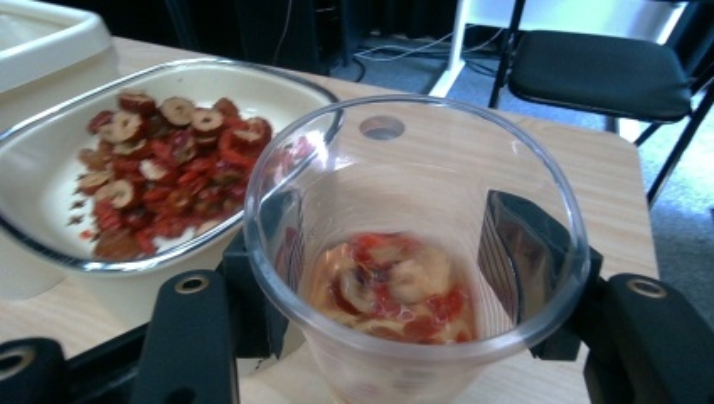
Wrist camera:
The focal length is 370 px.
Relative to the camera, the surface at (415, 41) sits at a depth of 2.08 m.
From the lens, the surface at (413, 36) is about 2.08 m away.
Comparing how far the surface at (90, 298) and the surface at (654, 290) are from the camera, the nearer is the surface at (654, 290).
